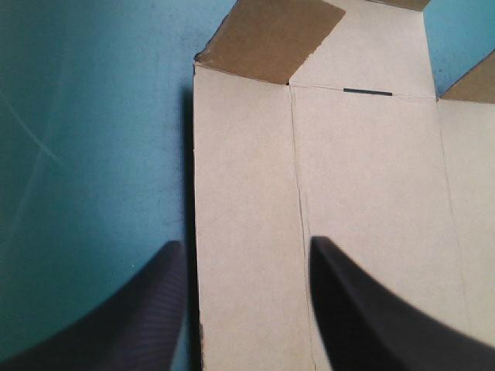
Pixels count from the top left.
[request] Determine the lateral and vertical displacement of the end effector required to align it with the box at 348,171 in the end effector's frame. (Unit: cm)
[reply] right by 10.2 / down by 6.4
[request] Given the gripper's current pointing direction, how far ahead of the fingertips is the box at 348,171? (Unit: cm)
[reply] 24.4
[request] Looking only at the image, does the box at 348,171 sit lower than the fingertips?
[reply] no
